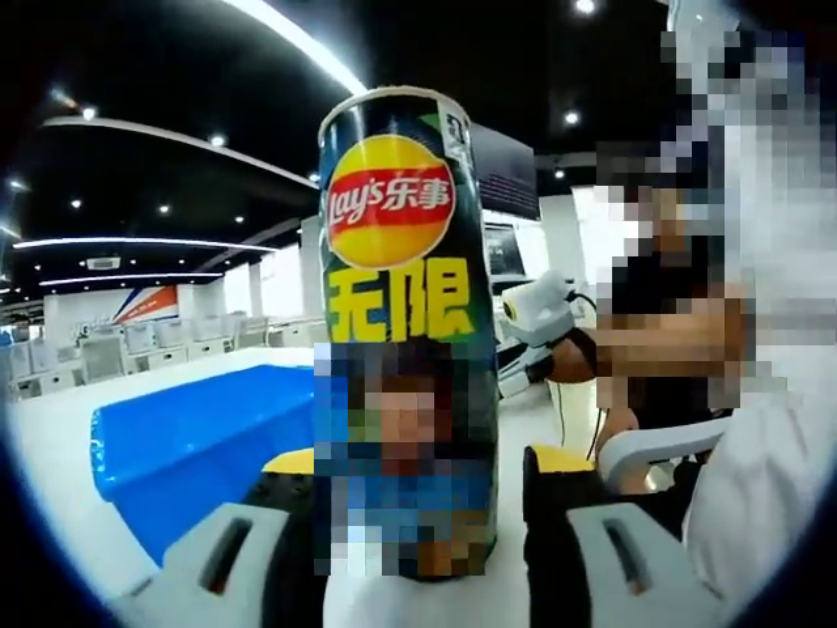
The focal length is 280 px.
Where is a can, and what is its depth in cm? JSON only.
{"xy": [402, 251], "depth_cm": 7.7}
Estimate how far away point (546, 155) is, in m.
3.006
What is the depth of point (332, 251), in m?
0.083
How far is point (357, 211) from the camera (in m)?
0.078
